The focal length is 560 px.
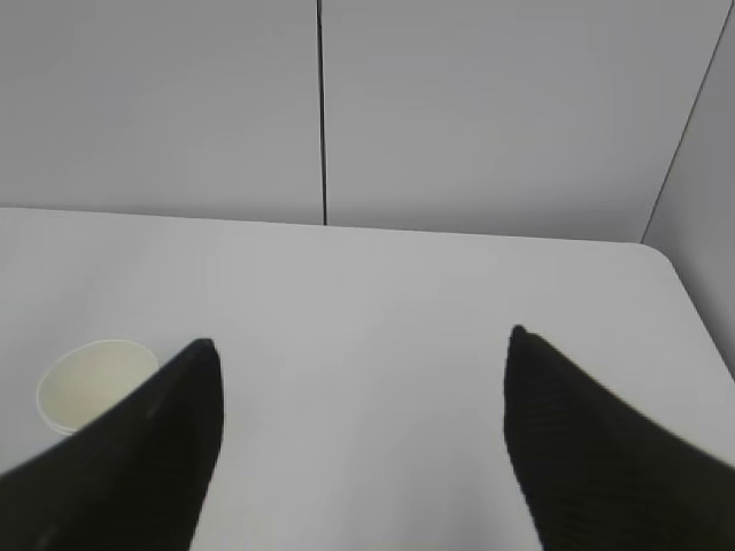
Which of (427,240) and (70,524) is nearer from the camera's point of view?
(70,524)

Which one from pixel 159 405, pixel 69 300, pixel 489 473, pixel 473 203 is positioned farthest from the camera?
pixel 473 203

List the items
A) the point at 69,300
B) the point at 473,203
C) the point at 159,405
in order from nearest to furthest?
the point at 159,405 < the point at 69,300 < the point at 473,203

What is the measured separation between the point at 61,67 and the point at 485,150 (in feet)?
1.461

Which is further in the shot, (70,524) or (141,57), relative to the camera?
(141,57)

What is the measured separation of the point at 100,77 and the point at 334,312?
1.116ft

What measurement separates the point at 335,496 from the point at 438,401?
0.377 feet

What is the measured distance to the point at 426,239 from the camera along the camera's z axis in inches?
24.91

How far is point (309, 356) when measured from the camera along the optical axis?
1.645 ft

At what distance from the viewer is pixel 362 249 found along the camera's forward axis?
2.024ft

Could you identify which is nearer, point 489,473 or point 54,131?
point 489,473

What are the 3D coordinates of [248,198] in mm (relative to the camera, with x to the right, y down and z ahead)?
(-143, -67, 664)

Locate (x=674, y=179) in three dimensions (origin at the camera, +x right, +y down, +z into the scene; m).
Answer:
(0.330, -0.081, 0.616)

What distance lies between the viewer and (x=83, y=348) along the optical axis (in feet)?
1.265

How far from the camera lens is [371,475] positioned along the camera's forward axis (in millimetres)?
415

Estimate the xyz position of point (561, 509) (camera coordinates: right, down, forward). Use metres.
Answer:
(0.031, 0.042, 0.093)

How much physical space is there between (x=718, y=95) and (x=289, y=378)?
477 millimetres

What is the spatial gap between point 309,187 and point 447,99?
0.185 meters

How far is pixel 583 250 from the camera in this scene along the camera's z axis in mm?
622

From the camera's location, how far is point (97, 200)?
0.677m

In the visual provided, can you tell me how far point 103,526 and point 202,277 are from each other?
0.525m

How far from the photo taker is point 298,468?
1.373ft

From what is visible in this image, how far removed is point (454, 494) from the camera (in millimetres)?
406
